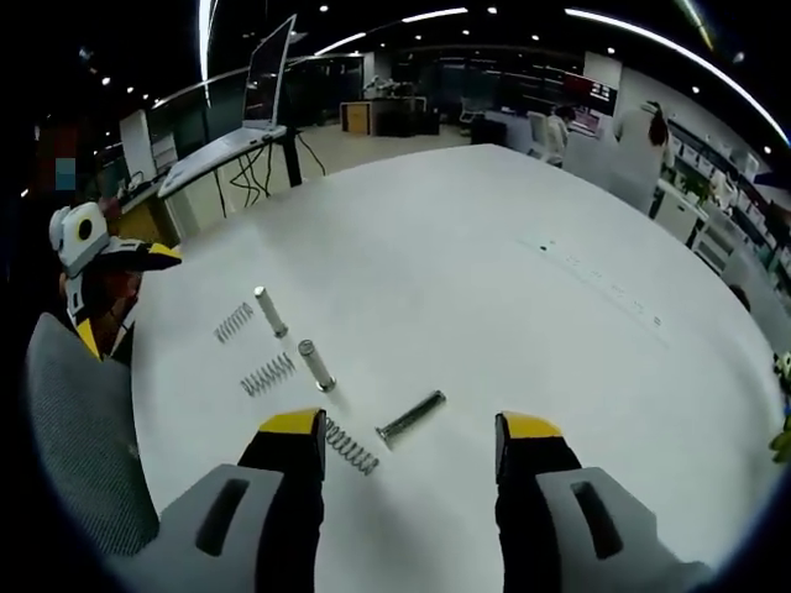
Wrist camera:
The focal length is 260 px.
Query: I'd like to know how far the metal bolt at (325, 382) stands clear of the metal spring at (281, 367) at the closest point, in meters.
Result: 0.033 metres
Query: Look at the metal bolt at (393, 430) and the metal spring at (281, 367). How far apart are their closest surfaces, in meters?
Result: 0.094 metres
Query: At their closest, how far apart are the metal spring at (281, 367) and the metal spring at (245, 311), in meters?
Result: 0.060 metres
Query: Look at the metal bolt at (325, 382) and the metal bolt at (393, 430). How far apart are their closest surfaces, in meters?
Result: 0.050 metres
